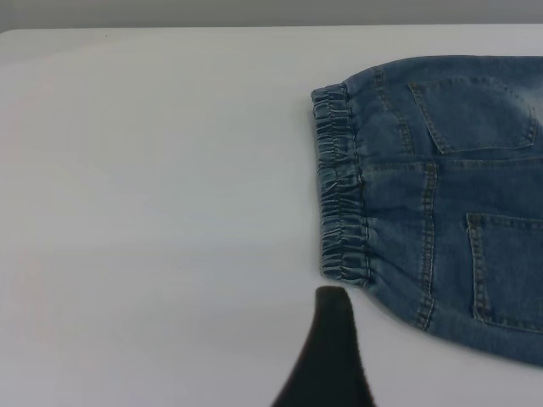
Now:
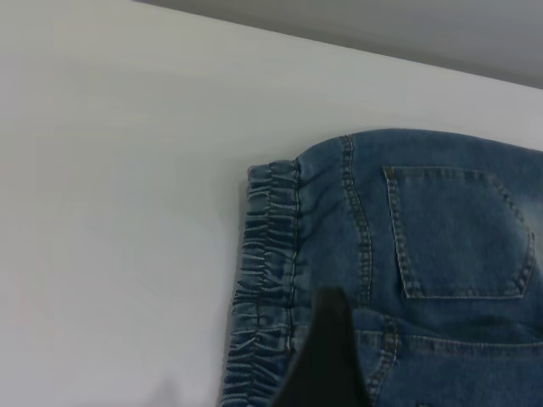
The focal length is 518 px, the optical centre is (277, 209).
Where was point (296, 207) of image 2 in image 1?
[349, 111]
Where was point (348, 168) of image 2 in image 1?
[381, 87]
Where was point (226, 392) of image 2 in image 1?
[324, 216]
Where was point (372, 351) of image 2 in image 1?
[419, 173]
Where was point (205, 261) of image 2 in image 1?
[294, 156]
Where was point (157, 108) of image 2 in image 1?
[243, 80]
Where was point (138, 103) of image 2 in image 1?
[231, 79]
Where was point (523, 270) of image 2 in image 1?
[529, 128]
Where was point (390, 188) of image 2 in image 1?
[416, 95]
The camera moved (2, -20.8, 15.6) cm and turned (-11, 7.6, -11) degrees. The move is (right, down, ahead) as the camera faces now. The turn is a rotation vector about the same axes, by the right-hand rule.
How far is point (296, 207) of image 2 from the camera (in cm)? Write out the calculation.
Match in image 1: (349, 111)
Lens distortion: small
Without the rotation = (349, 111) rotated by (11, -7.6, 11) degrees = (310, 15)
Shift in y = 15 - 207 = -192 px
Pixels from centre = 15 - 209 = -194 px
Depth = (focal length × move down - pixels from centre × move ahead) / shift = (518 × (-20.8) - (-194) × 15.6) / (-192) = (-10774.4 - (-3026.4)) / (-192) = -7748 / (-192) = 40.4 cm
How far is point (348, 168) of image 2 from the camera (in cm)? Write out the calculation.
Match in image 1: (381, 87)
Lens distortion: small
Without the rotation = (381, 87) rotated by (11, -7.6, 11) degrees = (347, -3)
Shift in y = -3 - 168 = -171 px
Pixels from centre = -3 - 209 = -212 px
Depth = (focal length × move down - pixels from centre × move ahead) / shift = (518 × (-20.8) - (-212) × 15.6) / (-171) = (-10774.4 - (-3307.2)) / (-171) = -7467.2 / (-171) = 43.7 cm
